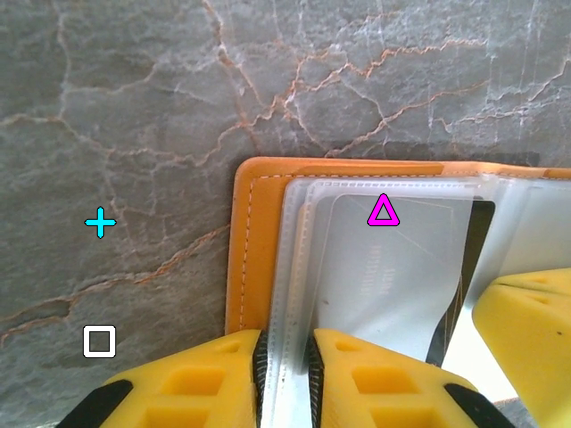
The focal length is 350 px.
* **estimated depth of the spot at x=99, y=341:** 7.7 centimetres
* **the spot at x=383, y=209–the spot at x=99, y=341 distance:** 7.5 centimetres
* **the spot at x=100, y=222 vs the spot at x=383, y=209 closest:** the spot at x=100, y=222
